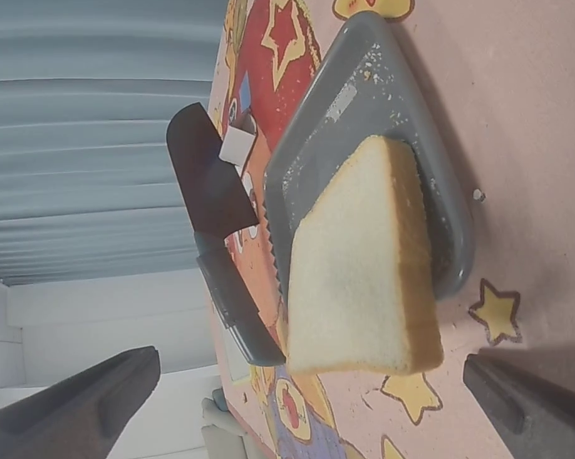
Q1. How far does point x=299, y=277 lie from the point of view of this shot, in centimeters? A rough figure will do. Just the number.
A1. 16

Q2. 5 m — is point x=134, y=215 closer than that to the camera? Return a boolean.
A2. True

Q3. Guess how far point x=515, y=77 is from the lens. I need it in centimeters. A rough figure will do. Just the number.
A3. 7

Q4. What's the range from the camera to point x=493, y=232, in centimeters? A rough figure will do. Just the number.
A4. 8

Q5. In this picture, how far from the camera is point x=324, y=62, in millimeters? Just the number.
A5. 135

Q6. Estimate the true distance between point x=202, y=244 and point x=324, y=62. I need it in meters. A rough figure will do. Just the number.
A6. 0.18

